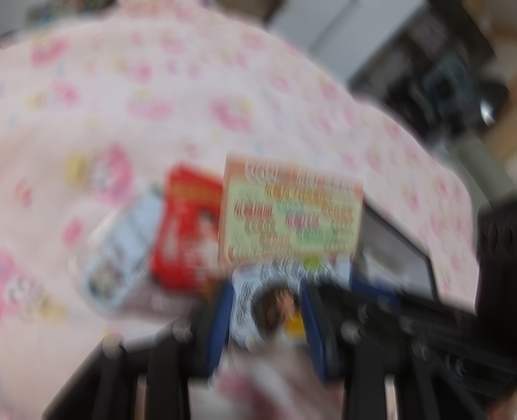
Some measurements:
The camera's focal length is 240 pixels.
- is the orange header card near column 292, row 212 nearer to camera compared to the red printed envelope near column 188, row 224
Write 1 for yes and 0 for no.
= 1
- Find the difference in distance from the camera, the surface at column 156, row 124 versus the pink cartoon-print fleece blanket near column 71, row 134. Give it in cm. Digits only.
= 9.7
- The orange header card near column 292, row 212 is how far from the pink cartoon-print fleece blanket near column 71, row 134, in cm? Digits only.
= 29.3
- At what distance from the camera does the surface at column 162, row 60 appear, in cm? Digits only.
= 44.9
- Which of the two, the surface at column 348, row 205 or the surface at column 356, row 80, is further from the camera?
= surface at column 356, row 80
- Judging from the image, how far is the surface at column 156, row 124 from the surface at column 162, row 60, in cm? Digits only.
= 26.3
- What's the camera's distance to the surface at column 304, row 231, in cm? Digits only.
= 13.3
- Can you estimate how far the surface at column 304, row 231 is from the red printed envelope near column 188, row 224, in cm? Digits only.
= 16.0
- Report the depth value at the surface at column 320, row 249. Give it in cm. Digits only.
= 13.8
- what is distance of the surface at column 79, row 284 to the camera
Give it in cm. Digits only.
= 18.2
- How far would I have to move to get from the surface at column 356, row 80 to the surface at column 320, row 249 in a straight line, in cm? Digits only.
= 196.0
